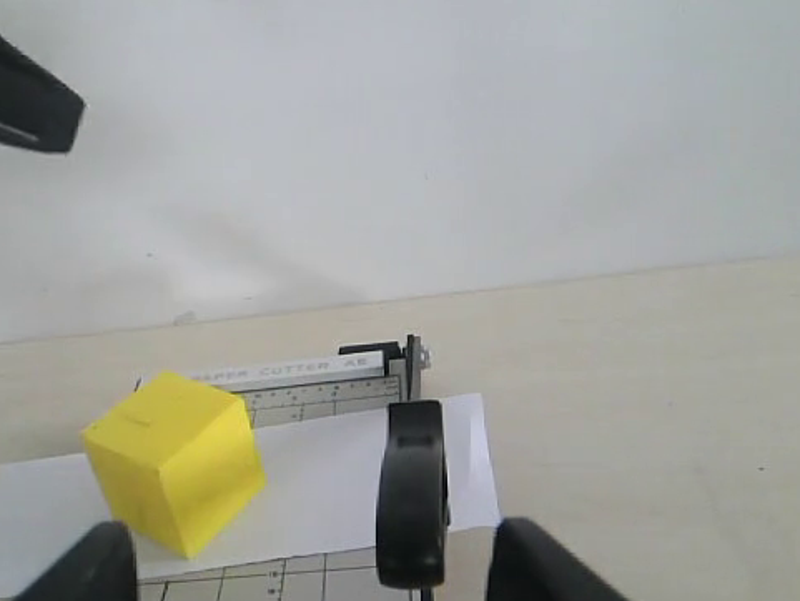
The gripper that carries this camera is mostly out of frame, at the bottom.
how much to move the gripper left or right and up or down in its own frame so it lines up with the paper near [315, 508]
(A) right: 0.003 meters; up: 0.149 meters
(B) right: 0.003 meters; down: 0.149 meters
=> (B)
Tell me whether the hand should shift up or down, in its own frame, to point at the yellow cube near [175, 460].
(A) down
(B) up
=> (A)
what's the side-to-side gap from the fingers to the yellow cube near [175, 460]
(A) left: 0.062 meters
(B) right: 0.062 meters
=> (A)
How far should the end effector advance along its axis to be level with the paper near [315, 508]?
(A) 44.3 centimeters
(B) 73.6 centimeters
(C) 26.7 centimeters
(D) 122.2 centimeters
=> (C)
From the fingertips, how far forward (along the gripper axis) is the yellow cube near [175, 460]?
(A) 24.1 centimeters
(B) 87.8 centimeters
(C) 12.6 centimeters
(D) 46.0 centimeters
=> (A)
